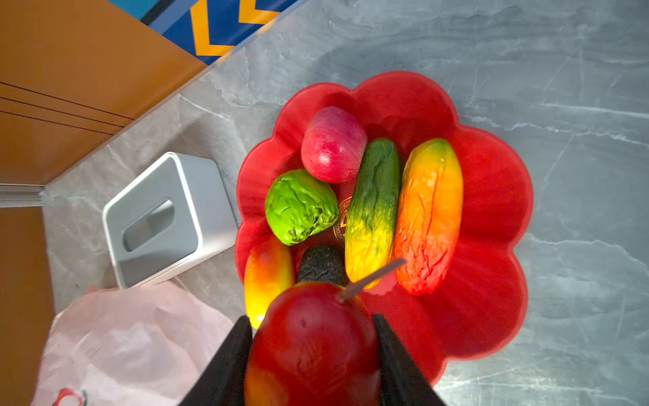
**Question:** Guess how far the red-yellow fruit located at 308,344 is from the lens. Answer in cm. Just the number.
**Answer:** 6.9

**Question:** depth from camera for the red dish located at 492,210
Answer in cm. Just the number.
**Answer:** 16.7

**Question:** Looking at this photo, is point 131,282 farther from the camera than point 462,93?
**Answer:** Yes

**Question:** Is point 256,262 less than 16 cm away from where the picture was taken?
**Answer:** No

